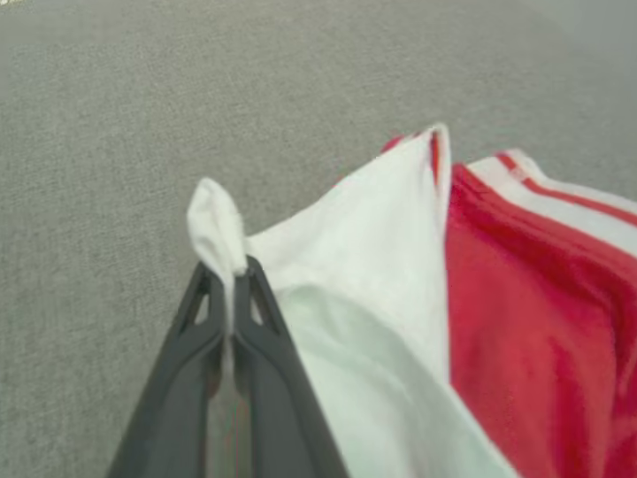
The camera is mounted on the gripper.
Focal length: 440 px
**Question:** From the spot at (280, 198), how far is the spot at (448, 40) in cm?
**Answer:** approx. 17.9 cm

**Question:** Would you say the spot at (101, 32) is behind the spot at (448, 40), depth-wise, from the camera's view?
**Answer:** no

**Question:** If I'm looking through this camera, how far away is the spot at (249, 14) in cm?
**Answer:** approx. 27.7 cm

